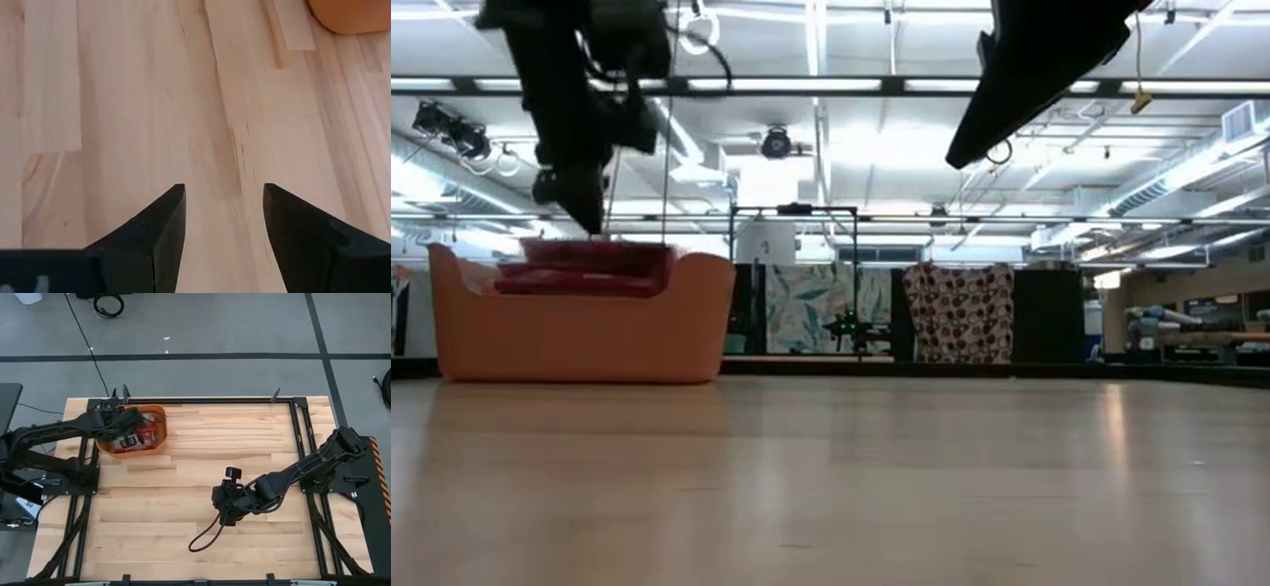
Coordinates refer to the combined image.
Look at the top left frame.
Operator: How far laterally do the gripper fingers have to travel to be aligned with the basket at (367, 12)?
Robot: 177 mm to the right
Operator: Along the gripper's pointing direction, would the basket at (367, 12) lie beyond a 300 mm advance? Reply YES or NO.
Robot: NO
